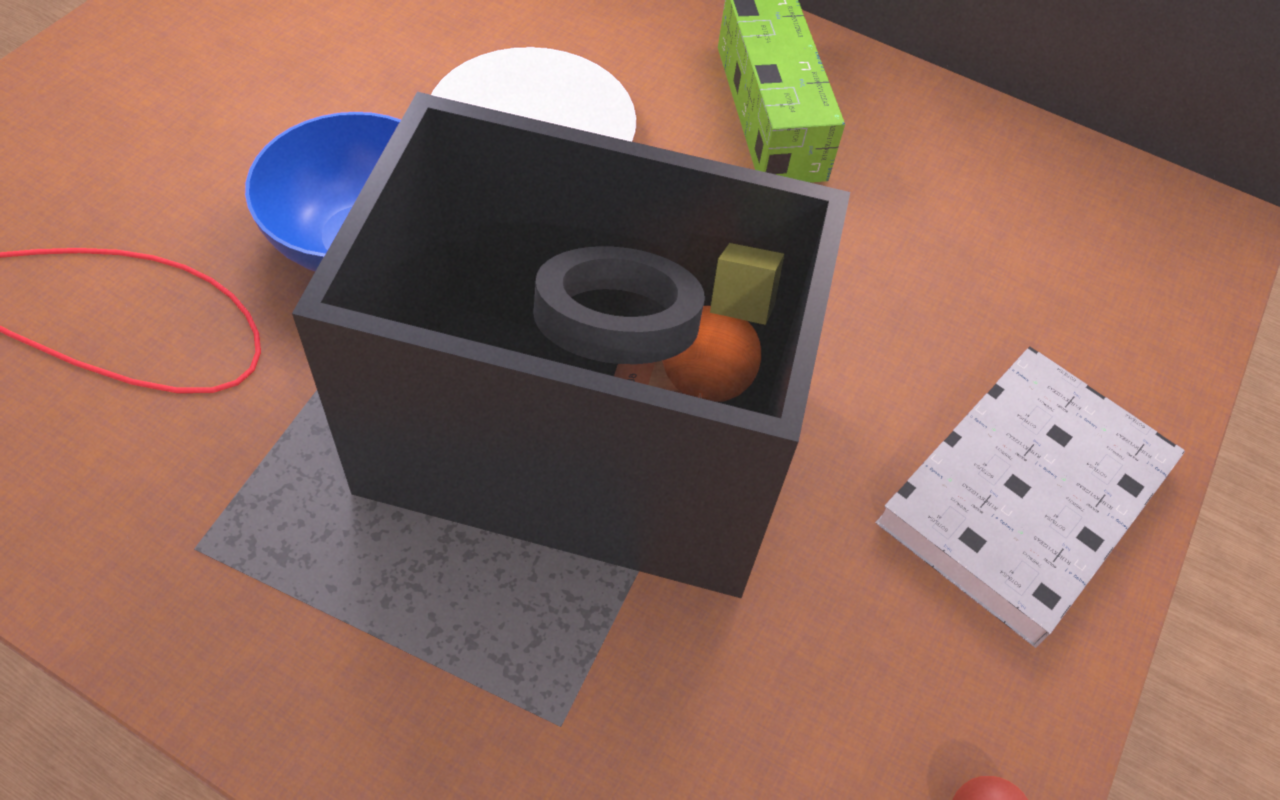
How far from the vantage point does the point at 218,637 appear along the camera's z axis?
743 mm

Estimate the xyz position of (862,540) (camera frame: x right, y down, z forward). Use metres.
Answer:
(0.168, 0.106, 0.817)

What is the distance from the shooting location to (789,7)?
1.050 metres

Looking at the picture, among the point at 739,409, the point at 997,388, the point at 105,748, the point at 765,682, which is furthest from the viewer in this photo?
the point at 105,748

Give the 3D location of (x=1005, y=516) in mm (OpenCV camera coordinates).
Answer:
(272, 87, 804)

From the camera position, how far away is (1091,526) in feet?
2.639

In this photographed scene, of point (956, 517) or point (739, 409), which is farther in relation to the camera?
point (956, 517)

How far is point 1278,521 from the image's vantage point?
1.790 meters

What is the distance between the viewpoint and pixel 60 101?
3.332ft

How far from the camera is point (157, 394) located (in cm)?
84.6

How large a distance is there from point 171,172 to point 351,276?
1.357 ft

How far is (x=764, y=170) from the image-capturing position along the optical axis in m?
0.997

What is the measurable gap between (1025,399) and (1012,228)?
0.712 feet

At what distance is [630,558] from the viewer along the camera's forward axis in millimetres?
776

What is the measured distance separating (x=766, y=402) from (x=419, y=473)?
28.9cm

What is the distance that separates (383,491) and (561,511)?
14.2cm

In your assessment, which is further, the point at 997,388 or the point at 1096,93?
the point at 1096,93
